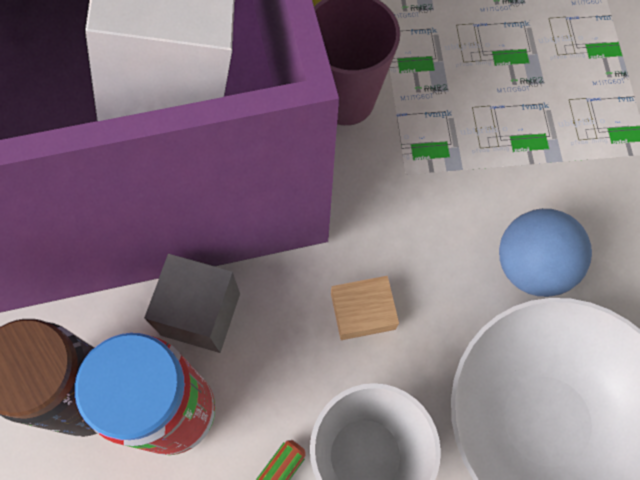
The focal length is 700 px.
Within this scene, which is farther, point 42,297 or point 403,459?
point 42,297

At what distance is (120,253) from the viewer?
0.486m

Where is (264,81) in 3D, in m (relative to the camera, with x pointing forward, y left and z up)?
(0.612, 0.048, 0.138)

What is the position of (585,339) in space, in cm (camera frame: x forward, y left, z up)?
(52.0, -19.6, -7.4)

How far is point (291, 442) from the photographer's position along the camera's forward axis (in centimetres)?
49.8

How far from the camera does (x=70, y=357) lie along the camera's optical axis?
0.404 m

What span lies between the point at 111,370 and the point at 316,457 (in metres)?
0.136

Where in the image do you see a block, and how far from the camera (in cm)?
(193, 303), 48.7 cm

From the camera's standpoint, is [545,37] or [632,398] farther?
[545,37]

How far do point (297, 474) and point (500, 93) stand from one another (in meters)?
0.361

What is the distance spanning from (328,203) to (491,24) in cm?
27.2

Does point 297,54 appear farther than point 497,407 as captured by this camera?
No

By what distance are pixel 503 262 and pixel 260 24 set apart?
28.8 cm

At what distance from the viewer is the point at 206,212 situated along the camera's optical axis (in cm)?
45.5

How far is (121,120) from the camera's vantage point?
353 mm

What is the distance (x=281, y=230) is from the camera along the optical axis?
51.7 centimetres

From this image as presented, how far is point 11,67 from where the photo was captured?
0.613 metres

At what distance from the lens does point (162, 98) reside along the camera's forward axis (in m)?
0.405
